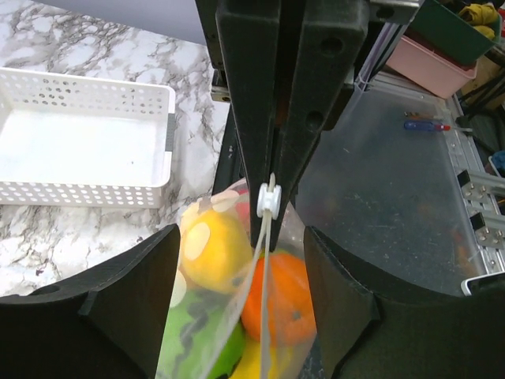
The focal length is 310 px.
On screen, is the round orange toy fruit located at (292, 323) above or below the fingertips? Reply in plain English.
In the frame, the round orange toy fruit located at (292, 323) is below the fingertips.
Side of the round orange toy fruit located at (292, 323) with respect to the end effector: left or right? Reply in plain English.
Should be right.
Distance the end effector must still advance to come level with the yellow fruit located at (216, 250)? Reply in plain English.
Estimated 0.028 metres.
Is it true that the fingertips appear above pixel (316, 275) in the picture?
Yes.
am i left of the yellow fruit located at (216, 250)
No.
